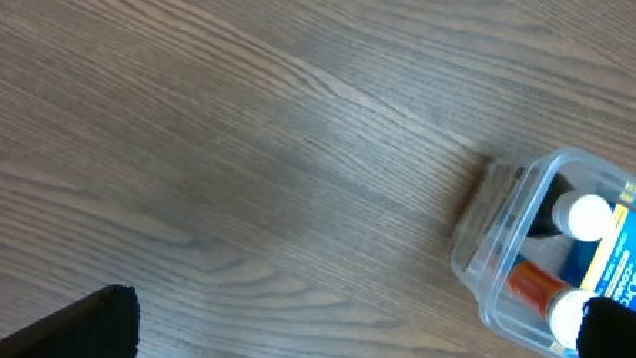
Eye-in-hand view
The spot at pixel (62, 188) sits 35.9 cm from the camera.
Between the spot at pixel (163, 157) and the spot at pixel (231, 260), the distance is 9.5 cm.
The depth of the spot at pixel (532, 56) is 37.4 cm.
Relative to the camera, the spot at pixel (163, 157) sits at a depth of 36.2 cm.
